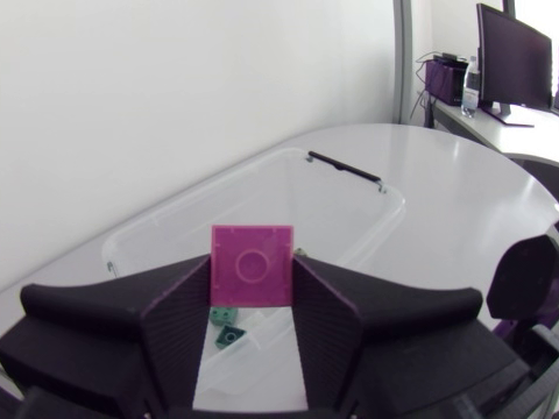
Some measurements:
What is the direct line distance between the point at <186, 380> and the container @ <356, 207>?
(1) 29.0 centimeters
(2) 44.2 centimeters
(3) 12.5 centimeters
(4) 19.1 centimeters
1
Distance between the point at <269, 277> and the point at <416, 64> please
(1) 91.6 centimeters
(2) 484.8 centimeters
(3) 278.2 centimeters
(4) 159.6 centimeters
4
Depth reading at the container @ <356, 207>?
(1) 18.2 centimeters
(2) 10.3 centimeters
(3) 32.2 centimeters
3
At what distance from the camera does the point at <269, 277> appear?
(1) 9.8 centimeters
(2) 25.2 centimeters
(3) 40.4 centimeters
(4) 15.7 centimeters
1
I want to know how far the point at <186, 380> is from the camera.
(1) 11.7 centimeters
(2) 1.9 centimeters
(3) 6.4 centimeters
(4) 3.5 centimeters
3
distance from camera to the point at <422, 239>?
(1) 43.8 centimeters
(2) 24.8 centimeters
1
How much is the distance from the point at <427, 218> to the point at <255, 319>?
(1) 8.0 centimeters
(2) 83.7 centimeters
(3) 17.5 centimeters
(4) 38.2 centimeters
4
